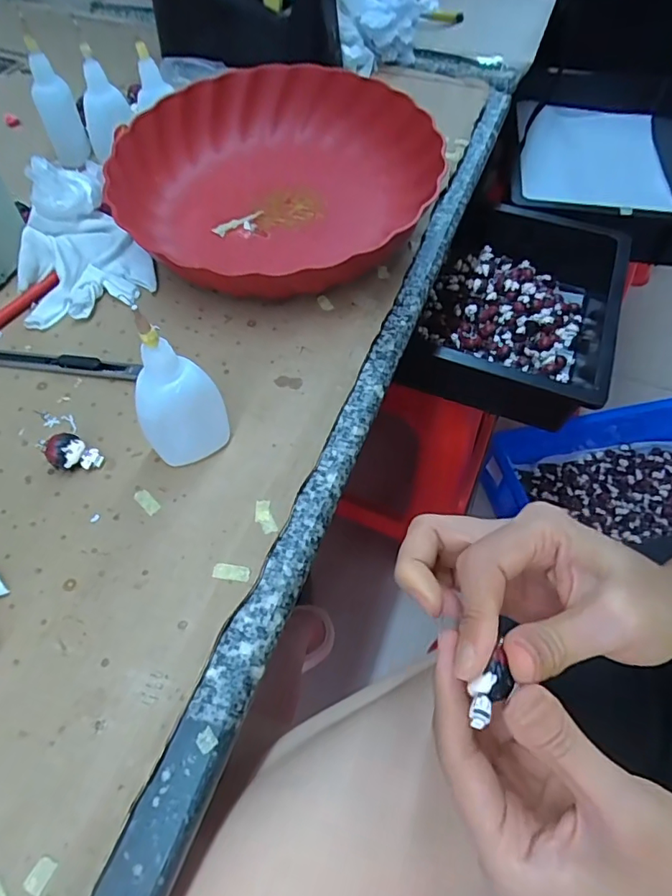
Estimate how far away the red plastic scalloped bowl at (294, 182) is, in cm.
40.5
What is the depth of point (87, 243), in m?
0.349
